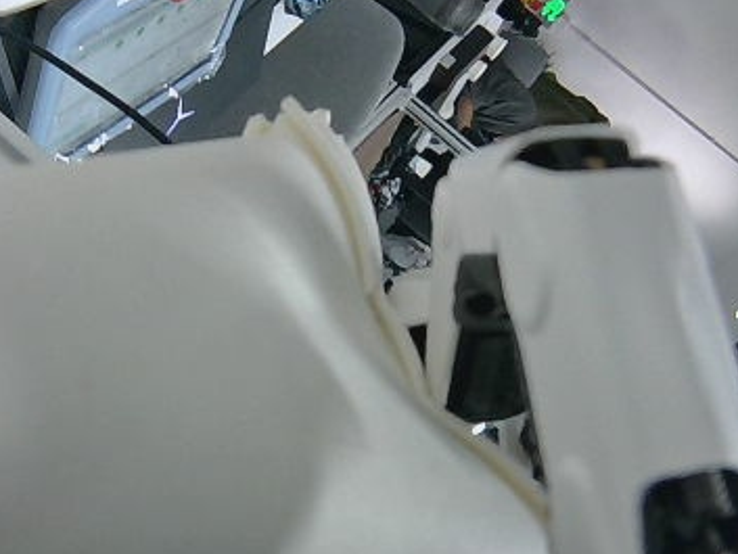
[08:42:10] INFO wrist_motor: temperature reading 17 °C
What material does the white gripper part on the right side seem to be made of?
Plastic

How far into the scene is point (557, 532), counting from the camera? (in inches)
4.6in

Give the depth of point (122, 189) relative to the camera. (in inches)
5.4in

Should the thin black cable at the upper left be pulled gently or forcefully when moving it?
Gently

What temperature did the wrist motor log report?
The wrist motor log reported a temperature of 17 °C.

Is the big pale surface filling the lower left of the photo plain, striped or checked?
Plain, with no pattern

